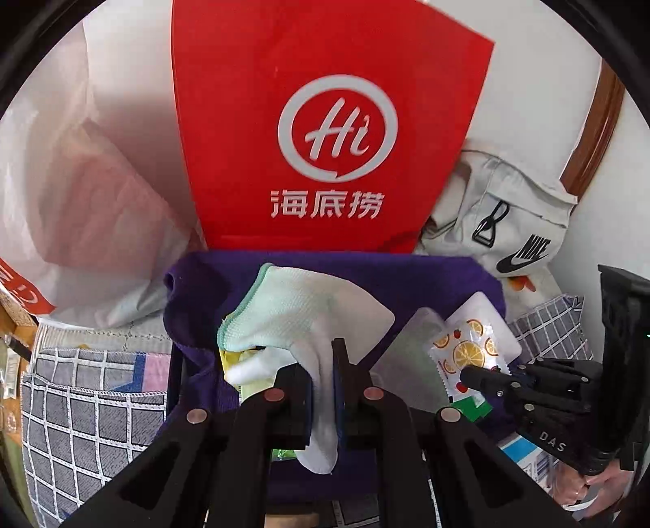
Euclidean the spot at pixel (490, 287)–the spot at pixel (246, 194) (millimetres): 281
the spot at pixel (183, 188) depth estimate (millimetres): 225
the spot at pixel (155, 410) camera depth (millimetres): 158
depth to the spot at pixel (386, 439) (millimetres): 56
foreground pick, the spot at pixel (490, 287) vs the spot at pixel (246, 194): spot at pixel (246, 194)
